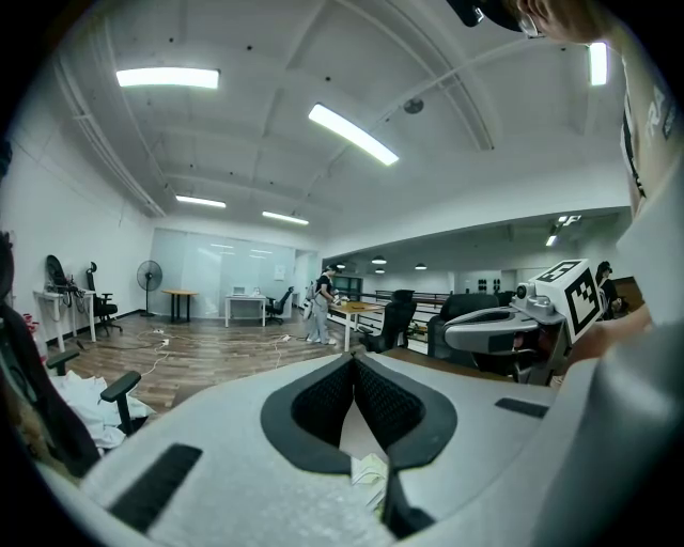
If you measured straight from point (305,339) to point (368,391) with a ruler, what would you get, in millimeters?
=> 3384
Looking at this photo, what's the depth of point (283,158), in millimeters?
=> 2927
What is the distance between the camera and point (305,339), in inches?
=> 122.0
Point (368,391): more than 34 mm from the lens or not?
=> Yes
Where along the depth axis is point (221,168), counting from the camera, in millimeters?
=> 2922
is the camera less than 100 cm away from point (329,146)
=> No
